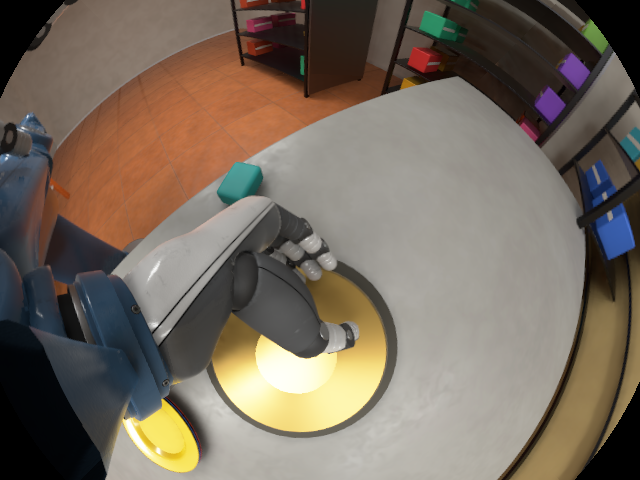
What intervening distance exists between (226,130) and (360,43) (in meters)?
1.711

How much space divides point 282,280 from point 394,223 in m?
0.313

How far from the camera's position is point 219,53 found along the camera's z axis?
2598mm

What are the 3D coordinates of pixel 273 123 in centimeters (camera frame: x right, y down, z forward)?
(-42.8, -107.3, 170.8)

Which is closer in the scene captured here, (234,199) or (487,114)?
(234,199)

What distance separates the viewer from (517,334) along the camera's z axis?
0.294 metres

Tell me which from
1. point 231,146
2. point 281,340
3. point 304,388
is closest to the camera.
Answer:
point 281,340

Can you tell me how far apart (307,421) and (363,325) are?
0.536ft

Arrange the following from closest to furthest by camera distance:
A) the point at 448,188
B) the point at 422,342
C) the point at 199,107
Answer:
1. the point at 422,342
2. the point at 448,188
3. the point at 199,107

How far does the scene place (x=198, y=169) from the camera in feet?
4.892

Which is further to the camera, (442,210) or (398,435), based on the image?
(442,210)

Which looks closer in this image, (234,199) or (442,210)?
(234,199)

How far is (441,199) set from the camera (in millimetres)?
401

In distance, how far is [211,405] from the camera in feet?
0.785

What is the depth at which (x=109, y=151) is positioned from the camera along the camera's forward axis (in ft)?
5.339

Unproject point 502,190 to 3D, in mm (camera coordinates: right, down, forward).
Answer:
(526, -143, 435)

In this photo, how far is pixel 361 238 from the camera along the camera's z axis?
0.358m

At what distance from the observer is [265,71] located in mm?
2158

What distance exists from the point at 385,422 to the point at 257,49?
11.366 feet

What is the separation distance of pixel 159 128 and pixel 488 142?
2918mm

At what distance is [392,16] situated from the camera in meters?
1.520

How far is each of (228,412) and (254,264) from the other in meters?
0.321

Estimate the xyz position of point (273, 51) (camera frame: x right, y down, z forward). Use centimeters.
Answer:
(-66.2, -268.3, 210.0)
